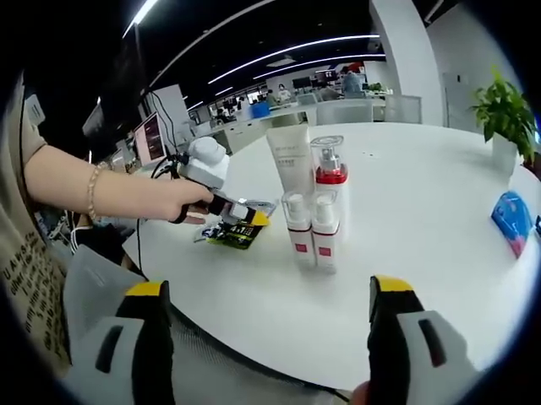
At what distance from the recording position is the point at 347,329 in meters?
0.150

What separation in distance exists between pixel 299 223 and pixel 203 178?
16.2cm

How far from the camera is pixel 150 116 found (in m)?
0.590

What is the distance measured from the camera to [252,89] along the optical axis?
4.708 m

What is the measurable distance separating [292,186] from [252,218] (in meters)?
0.103

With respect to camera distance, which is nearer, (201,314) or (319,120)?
(201,314)

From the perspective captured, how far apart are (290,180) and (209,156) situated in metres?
0.126

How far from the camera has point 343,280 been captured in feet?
0.683

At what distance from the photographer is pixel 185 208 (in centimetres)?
25.6

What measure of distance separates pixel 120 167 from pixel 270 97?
187.38 inches

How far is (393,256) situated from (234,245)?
0.277 meters

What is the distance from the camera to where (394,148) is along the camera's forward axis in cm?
49.4

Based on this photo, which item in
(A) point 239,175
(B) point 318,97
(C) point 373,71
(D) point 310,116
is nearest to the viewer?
(A) point 239,175

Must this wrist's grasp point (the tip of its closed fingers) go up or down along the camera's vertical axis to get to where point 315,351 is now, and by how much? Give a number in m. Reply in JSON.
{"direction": "down", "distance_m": 0.110}

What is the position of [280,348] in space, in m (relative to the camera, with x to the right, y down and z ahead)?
(0.013, 0.169, 0.153)

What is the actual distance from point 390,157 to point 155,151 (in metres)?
0.927

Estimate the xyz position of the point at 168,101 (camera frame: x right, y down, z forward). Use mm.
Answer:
(-2496, -2505, 3400)

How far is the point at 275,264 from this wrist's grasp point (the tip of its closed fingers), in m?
0.148

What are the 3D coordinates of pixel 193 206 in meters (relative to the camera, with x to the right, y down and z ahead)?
(-0.130, 0.007, 0.290)

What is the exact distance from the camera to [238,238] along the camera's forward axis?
13.47 inches

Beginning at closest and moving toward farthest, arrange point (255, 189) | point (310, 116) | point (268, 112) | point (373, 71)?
point (255, 189) < point (310, 116) < point (268, 112) < point (373, 71)

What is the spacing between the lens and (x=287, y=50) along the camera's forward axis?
134.41 inches

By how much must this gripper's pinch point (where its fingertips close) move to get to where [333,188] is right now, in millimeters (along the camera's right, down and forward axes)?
(64, -71, 70)

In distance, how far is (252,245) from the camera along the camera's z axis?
32.0 cm

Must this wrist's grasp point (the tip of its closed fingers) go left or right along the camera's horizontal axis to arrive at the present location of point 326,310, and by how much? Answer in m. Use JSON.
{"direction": "right", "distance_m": 0.059}

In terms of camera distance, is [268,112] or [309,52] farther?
[309,52]
